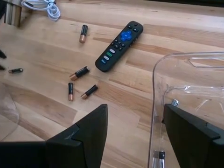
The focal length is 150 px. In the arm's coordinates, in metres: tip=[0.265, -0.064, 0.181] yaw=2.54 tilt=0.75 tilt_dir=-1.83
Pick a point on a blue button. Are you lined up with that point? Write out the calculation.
Blue button: at (126, 35)
Going straight down, the gripper lands at: (160, 127)
Error right in the image: about -0.058 m
Error up in the image: about 0.201 m
Image right, in the arm's axes = (cos(yaw), sin(yaw)) = (cos(2.54), sin(2.54)) = (-0.824, 0.566)
Image up, in the arm's axes = (-sin(yaw), cos(yaw)) = (-0.566, -0.824)
Move = error right * image right + error up * image up = -0.058 * (-0.824, 0.566) + 0.201 * (-0.566, -0.824) = (-0.066, -0.198) m
Target = tip + move = (0.265, -0.064) + (-0.066, -0.198) = (0.199, -0.262) m
Length of the move = sqrt((-0.066)^2 + (-0.198)^2) = 0.209 m
Lined up (within 0.02 m)? 0.209 >= 0.02, so no
